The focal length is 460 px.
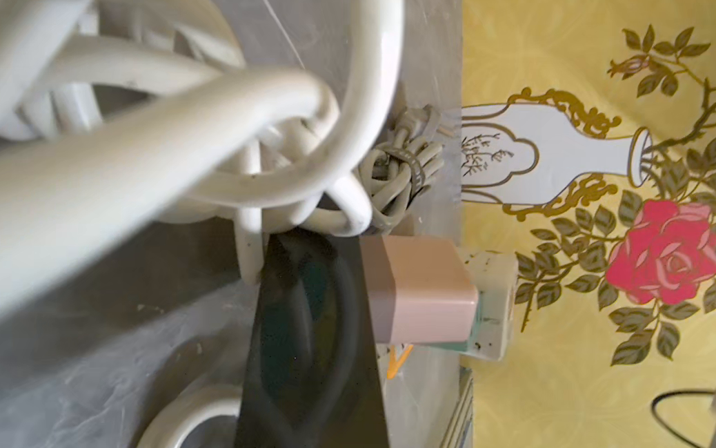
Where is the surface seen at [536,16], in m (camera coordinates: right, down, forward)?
(0.216, -0.242, 0.609)

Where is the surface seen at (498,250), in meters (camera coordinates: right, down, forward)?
(0.195, 0.035, 0.691)

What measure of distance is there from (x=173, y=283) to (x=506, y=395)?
68.1 centimetres

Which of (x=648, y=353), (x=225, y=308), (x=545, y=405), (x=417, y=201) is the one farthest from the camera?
(x=545, y=405)

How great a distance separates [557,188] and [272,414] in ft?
2.036

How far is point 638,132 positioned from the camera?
23.54 inches

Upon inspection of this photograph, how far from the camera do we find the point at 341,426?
93 millimetres

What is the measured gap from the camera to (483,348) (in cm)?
31.7

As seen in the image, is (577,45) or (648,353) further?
(648,353)

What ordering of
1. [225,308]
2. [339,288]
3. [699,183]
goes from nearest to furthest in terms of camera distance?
[339,288] → [225,308] → [699,183]

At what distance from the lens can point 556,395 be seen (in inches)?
27.85

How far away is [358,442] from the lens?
0.296 feet

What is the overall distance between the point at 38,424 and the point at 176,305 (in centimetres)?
5.6

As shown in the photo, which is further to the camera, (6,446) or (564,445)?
(564,445)

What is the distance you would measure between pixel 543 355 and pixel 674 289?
178mm

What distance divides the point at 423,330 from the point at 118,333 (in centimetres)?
10.2

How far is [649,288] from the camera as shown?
24.84 inches

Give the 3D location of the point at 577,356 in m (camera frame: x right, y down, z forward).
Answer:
(0.298, 0.172, 0.684)

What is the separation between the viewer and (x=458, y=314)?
0.547 feet

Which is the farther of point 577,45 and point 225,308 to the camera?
point 577,45

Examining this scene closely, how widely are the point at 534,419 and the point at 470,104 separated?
446mm

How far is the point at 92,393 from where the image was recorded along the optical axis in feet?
0.434

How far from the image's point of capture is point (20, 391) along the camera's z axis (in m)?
0.112
